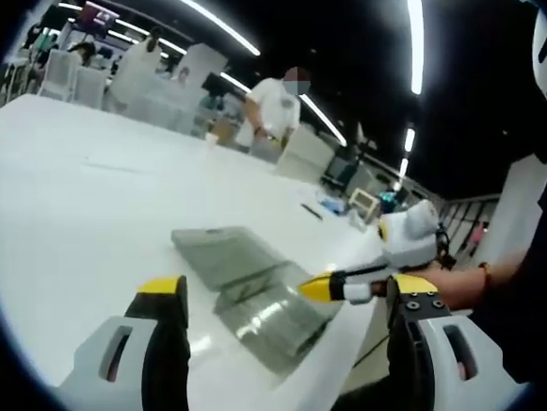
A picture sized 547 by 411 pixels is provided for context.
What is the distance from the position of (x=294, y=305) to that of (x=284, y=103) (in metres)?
1.702

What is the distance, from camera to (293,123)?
1724mm

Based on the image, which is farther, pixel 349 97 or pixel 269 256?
pixel 349 97

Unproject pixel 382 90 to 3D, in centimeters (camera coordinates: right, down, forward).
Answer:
(209.4, -220.6, 297.2)

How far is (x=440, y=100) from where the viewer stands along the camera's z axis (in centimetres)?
206.5

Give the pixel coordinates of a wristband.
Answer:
[487,272]

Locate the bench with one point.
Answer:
(60, 199)

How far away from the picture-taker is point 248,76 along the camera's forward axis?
4.660 m

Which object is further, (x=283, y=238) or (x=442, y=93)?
(x=442, y=93)

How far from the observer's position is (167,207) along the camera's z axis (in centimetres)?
36.1

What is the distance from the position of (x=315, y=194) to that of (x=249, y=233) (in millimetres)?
1038

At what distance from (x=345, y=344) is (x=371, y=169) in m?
6.032

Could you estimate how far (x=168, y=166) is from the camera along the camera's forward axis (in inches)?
21.13

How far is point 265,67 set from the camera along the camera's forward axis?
427.1 cm

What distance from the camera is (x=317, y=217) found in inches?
33.56

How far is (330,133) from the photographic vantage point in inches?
207.73

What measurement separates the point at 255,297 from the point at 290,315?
6.0cm

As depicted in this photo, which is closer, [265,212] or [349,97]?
[265,212]

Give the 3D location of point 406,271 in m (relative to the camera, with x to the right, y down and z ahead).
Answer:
(0.154, 0.081, 0.189)
